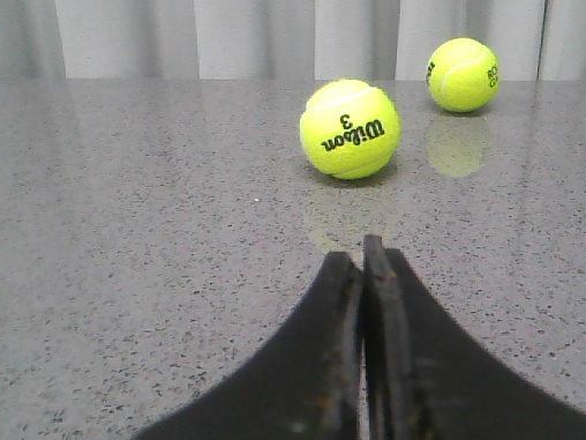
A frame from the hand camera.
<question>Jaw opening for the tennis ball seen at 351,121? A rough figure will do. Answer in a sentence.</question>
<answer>A grasp on the tennis ball seen at 351,121 requires a jaw opening of about 0.07 m.</answer>
